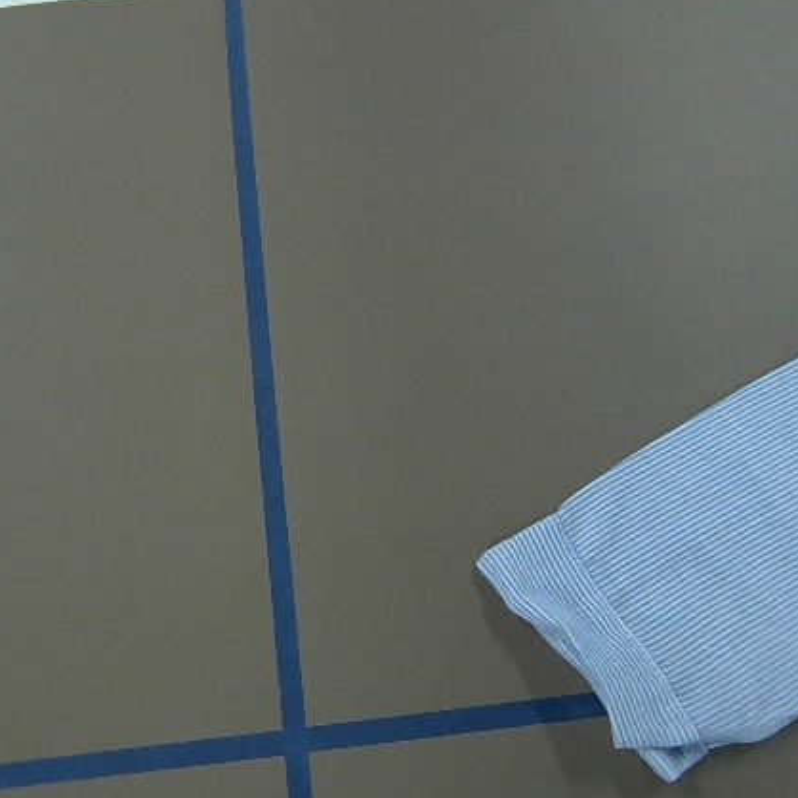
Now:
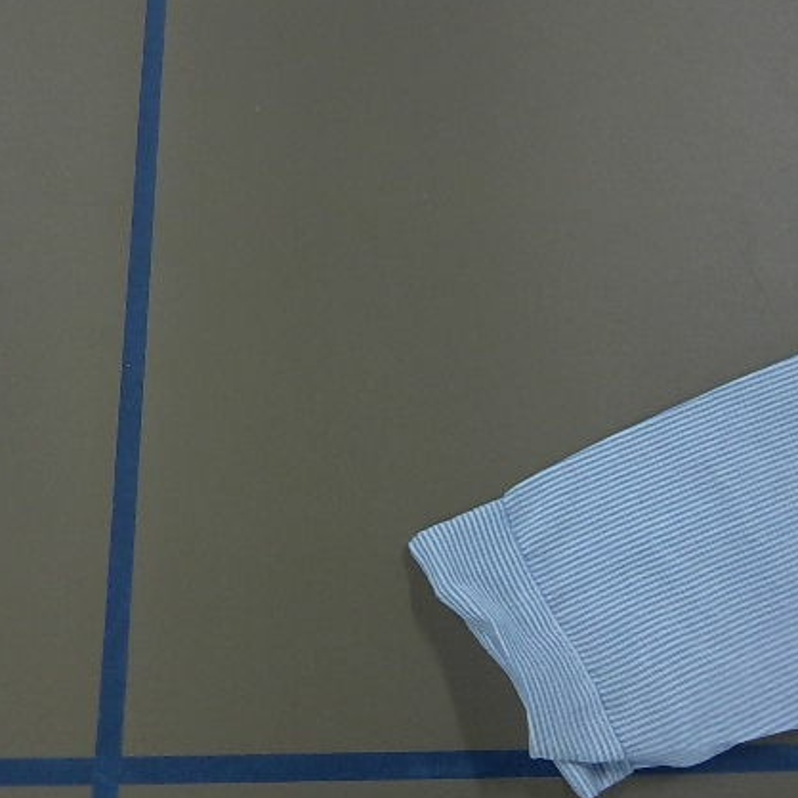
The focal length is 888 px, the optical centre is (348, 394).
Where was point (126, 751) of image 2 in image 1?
[309, 722]
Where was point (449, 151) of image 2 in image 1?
[523, 152]
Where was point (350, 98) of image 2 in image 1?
[425, 112]
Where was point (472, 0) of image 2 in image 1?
[524, 12]
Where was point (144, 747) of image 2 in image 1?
[322, 717]
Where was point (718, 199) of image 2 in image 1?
[774, 171]
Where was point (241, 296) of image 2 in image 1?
[352, 302]
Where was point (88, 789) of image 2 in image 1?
[282, 759]
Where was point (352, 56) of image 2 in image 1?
[421, 74]
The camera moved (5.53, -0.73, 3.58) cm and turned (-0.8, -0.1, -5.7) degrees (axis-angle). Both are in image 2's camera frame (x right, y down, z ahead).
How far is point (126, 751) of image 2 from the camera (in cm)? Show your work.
In image 1: (309, 722)
Lens distortion: small
With the camera's turn undone = (309, 722) rotated by (0.8, 0.1, 5.7) degrees = (279, 703)
Parallax in x = 279 - 126 = 153 px
Pixels from centre = 279 - 348 = -69 px
Depth = (focal length * move right - pixels from centre * move ahead) / parallax = (888 * 5.53 - (-69) * 3.58) / 153 = (4910.64 - (-247.02)) / 153 = 5157.66 / 153 = 33.7 cm
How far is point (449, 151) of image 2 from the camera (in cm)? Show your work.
In image 1: (523, 152)
Lens distortion: small
With the camera's turn undone = (523, 152) rotated by (0.8, 0.1, 5.7) degrees = (549, 157)
Parallax in x = 549 - 449 = 100 px
Pixels from centre = 549 - 348 = 201 px
Depth = (focal length * move right - pixels from centre * move ahead) / parallax = (888 * 5.53 - 201 * 3.58) / 100 = (4910.64 - 719.58) / 100 = 4191.06 / 100 = 41.9 cm
